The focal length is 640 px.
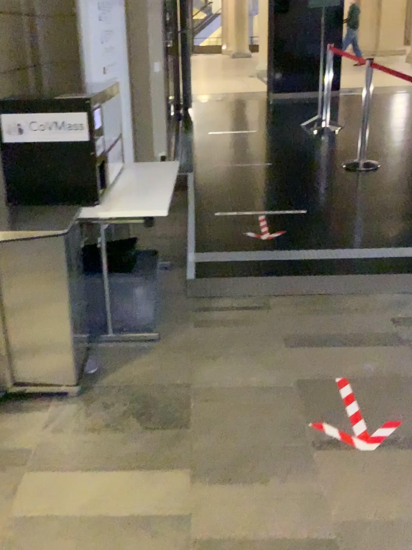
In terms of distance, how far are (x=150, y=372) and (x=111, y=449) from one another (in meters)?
0.59

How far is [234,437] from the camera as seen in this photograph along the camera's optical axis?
2.50 meters

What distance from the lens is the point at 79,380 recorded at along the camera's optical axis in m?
2.87

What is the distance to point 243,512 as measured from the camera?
212 cm

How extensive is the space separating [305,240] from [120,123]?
5.30ft

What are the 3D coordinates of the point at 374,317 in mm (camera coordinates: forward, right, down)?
(3453, 895, 227)

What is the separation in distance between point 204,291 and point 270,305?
0.43m

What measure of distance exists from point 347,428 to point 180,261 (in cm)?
199

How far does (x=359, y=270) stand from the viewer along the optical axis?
4066 millimetres

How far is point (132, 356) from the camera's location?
3.11 meters

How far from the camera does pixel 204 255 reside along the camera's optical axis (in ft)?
14.0

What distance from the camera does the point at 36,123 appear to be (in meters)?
2.94

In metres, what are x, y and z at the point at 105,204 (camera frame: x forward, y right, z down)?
(3.04, -0.48, -0.34)

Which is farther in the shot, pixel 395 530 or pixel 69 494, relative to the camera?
pixel 69 494

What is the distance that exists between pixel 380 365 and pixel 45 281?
5.10ft

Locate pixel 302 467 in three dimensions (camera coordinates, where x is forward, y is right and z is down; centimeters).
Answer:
(233, 34, 68)

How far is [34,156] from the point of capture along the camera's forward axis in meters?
3.00

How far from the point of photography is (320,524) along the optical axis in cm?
207

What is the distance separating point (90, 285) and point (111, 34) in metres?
2.10
